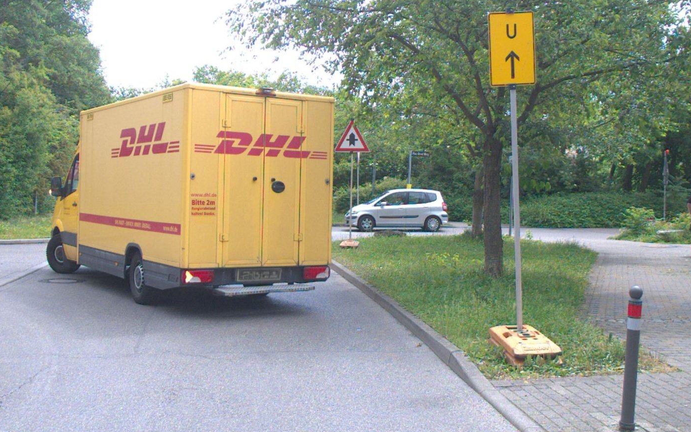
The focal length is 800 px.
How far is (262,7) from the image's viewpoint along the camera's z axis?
11.9 metres

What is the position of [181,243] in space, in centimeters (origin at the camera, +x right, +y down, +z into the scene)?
(-189, 30, 921)

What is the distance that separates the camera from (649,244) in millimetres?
22831

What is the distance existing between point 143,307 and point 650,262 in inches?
442

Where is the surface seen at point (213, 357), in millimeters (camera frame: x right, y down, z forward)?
(-1223, 1250, 7417)

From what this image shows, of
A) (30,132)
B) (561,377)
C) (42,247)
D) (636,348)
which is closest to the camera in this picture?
(561,377)

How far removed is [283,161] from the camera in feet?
32.0

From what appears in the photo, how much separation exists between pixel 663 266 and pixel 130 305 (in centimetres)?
1087

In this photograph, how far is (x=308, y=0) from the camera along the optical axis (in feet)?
42.9

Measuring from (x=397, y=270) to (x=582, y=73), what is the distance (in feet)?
14.4

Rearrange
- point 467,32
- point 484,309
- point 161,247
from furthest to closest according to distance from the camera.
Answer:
1. point 467,32
2. point 161,247
3. point 484,309

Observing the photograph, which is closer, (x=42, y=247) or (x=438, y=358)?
(x=438, y=358)

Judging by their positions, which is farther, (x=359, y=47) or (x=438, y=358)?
(x=359, y=47)

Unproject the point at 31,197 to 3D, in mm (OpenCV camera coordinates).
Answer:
(-10632, -589, 26796)

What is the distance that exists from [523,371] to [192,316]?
434cm

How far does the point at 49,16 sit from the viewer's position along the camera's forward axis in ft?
100

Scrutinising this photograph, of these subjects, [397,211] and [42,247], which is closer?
[42,247]

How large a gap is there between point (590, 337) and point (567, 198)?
27798mm

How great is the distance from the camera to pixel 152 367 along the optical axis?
7.03 metres

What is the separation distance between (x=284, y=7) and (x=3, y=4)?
66.6 feet

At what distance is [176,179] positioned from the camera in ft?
30.6

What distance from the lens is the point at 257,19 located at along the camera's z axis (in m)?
13.4

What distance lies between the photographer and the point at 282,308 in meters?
10.4
